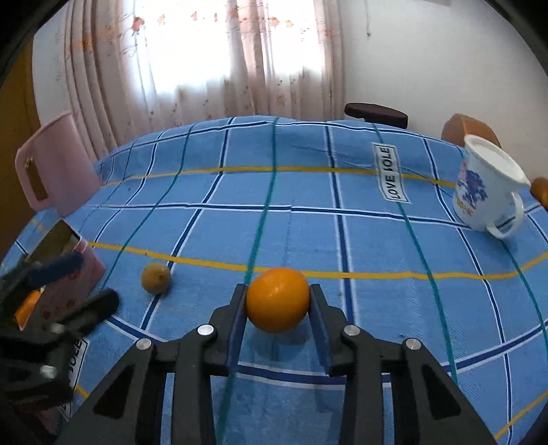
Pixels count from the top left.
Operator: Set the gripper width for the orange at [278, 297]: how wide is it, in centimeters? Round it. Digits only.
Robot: 3
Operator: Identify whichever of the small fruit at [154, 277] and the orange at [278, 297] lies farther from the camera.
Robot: small fruit
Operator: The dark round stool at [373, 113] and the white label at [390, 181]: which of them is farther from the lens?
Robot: dark round stool
